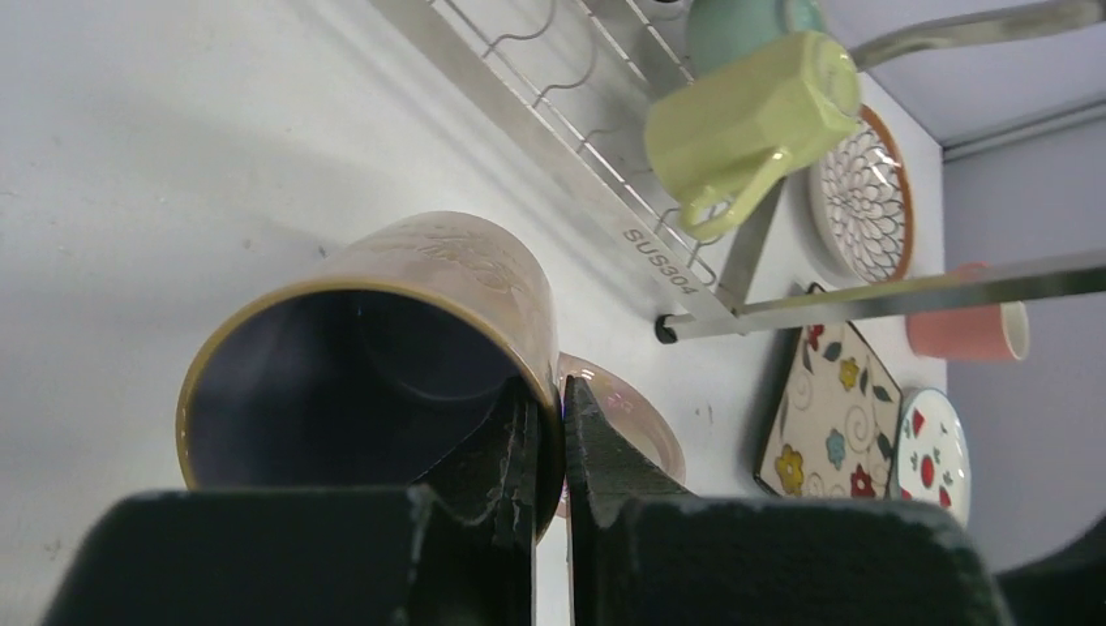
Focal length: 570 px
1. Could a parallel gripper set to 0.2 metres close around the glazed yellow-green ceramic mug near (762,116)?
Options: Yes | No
Yes
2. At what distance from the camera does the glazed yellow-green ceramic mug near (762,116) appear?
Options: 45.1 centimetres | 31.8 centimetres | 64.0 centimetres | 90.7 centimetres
31.8 centimetres
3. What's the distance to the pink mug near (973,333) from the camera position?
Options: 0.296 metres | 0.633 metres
0.633 metres
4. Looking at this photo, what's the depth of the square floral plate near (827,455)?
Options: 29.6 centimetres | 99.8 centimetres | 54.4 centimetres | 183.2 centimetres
54.4 centimetres
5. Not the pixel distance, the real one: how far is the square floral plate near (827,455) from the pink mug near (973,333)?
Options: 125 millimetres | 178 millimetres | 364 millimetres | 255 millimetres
255 millimetres
